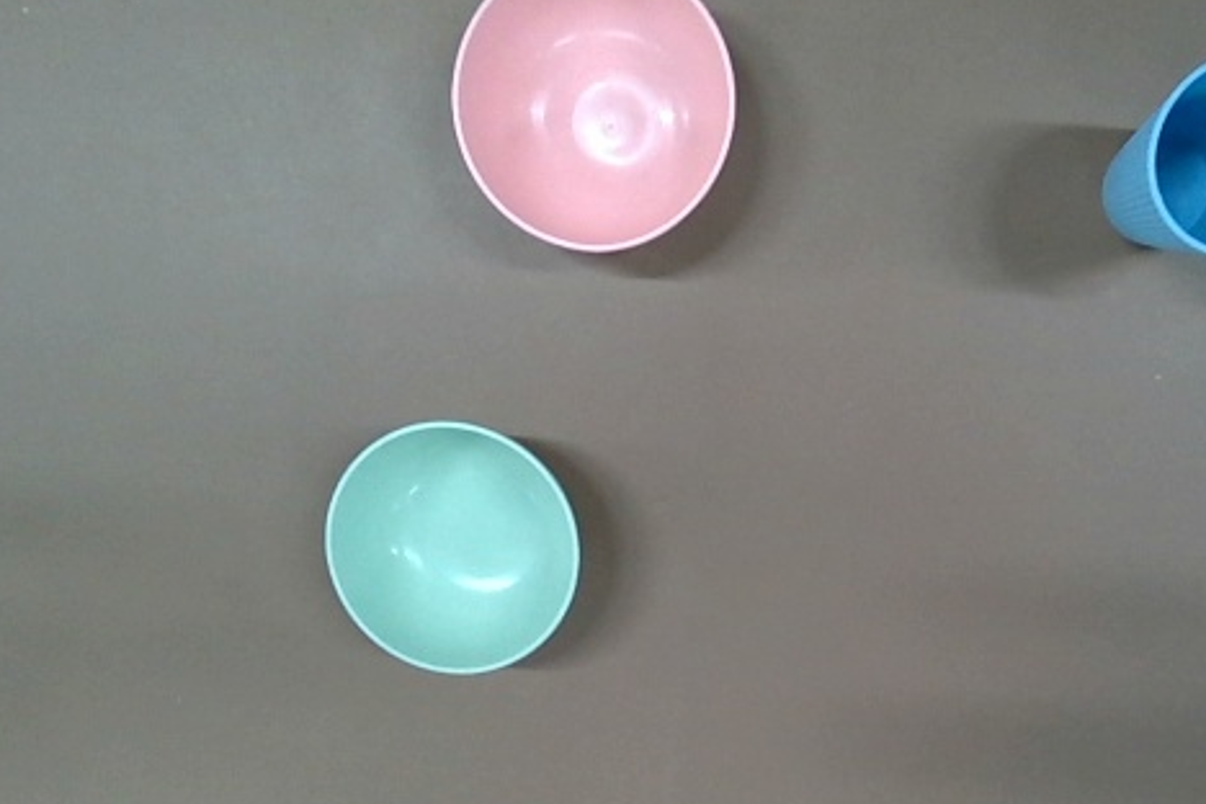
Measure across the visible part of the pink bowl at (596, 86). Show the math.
True span ≈ 13.4 cm
Edges: (454, 99), (733, 99)
Span in pixels = 733 - 454 = 279 px
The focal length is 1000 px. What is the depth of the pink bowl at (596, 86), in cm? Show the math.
Depth = focal length * true span / span in pixels = 1000 * 13.4 / 279 = 48.0 cm
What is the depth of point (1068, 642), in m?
0.567
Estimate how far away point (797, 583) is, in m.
0.569
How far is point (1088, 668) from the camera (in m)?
0.569
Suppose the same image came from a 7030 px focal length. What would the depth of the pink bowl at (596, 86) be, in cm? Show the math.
Depth = focal length * true span / span in pixels = 7030 * 13.4 / 279 = 337.6 cm
